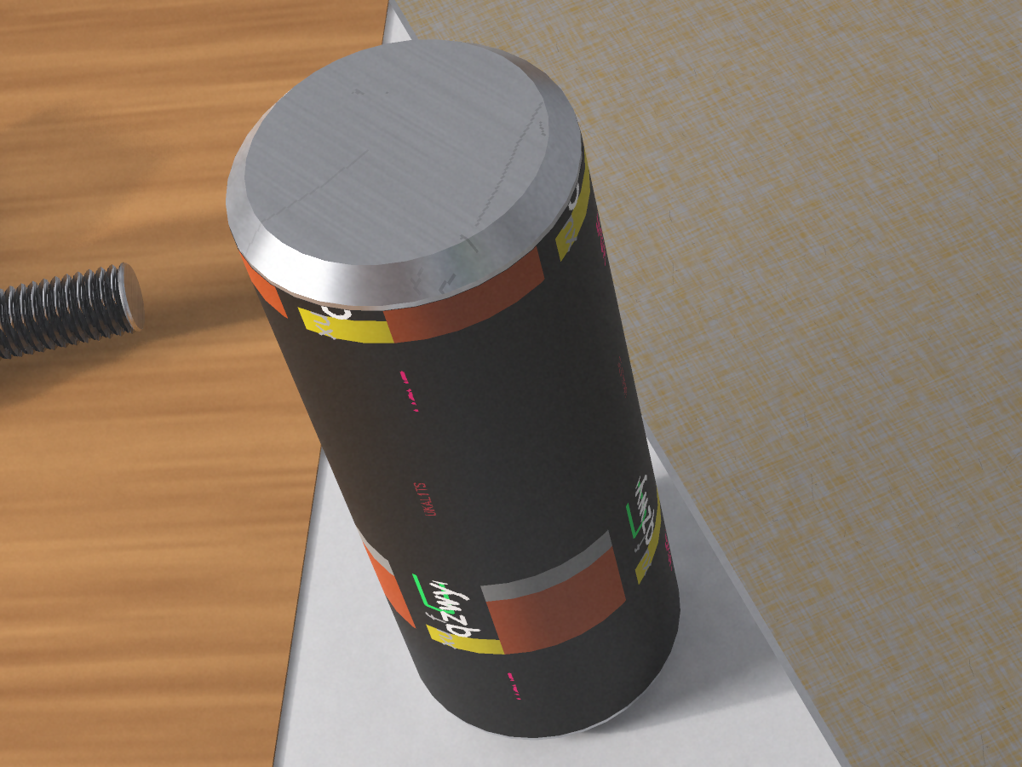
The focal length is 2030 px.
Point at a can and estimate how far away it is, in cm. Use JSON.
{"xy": [467, 374], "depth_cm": 29.2}
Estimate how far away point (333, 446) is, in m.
0.32
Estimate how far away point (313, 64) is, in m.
0.51
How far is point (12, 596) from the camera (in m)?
0.42
